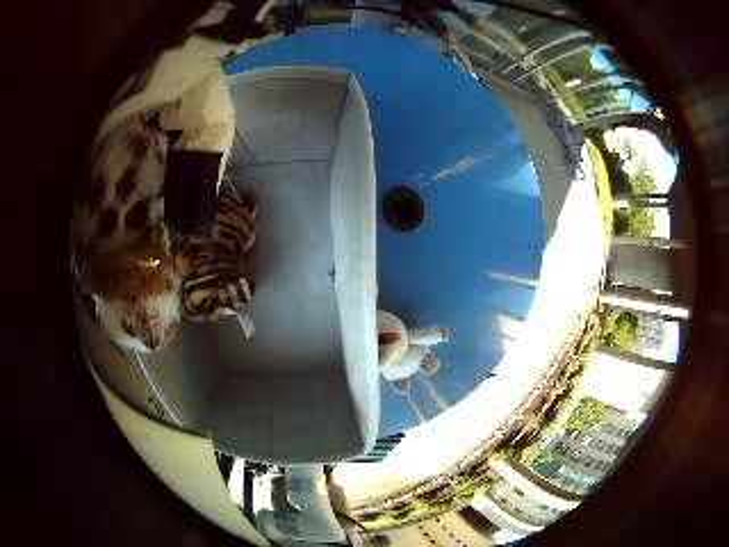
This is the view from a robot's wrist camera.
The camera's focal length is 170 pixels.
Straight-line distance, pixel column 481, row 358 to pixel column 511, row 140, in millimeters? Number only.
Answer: 621
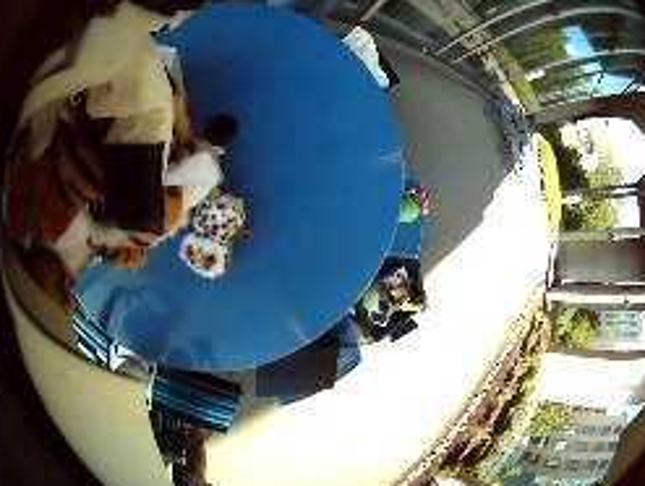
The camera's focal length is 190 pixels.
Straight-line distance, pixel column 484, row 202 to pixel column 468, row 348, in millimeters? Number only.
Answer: 2243
